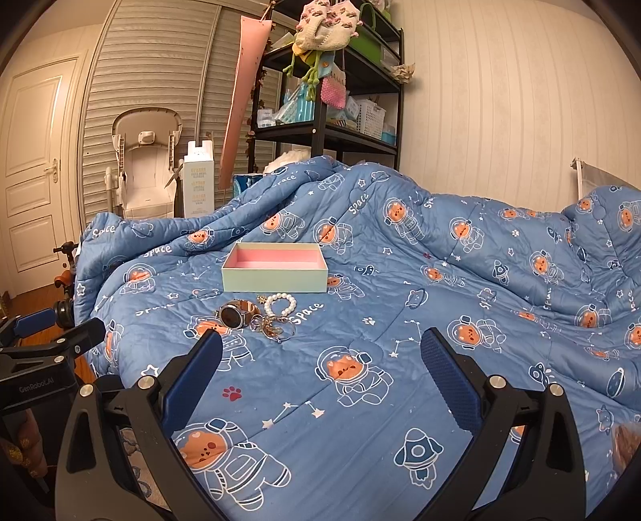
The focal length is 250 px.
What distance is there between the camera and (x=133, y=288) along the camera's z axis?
369 millimetres

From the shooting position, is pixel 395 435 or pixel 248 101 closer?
pixel 395 435

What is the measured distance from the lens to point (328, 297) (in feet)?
1.482

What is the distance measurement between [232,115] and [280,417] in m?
1.072

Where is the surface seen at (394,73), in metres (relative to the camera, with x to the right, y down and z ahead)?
(0.456, -1.128, 1.135)

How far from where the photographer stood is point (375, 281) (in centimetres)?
52.7

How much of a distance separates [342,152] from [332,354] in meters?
1.657

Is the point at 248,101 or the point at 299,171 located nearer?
the point at 299,171

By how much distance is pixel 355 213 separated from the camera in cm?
63.3

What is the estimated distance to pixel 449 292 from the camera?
44.1 cm

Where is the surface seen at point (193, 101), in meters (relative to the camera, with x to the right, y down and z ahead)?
(-0.895, -1.113, 1.310)

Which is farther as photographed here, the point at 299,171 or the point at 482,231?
the point at 299,171

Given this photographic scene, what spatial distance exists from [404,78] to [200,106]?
4.567 feet

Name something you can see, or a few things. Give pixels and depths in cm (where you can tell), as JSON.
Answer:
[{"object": "watch", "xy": [233, 316], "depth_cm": 34.2}, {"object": "box", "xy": [275, 267]}]

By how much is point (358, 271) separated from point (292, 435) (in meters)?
0.424

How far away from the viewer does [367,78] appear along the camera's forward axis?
1.170 m

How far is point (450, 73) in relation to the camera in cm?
103.1

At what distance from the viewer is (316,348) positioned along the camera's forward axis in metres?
0.318
